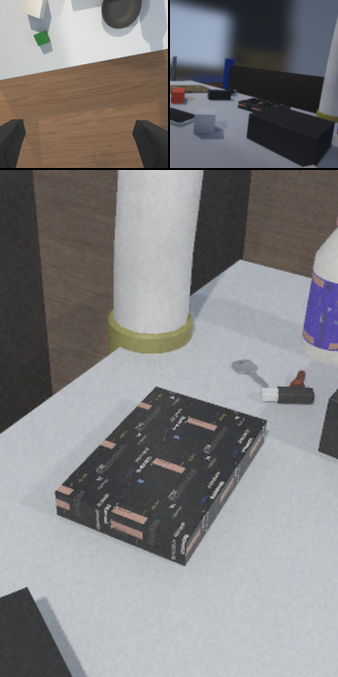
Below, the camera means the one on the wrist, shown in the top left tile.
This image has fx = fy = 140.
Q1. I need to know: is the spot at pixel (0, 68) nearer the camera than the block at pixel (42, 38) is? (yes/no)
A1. No

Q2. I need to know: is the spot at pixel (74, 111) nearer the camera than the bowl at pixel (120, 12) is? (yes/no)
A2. No

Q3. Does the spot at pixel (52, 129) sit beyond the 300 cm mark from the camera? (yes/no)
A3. No

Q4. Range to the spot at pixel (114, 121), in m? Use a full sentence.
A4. In this image, the depth of the spot at pixel (114, 121) is roughly 1.375 m.

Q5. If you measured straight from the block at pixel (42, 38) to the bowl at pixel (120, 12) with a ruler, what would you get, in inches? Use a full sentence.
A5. Measured in 3D, the distance from the block at pixel (42, 38) to the bowl at pixel (120, 12) is 8.2 in.

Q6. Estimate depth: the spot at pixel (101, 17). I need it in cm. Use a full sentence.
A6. In this image, the depth of the spot at pixel (101, 17) is roughly 35.6 cm.

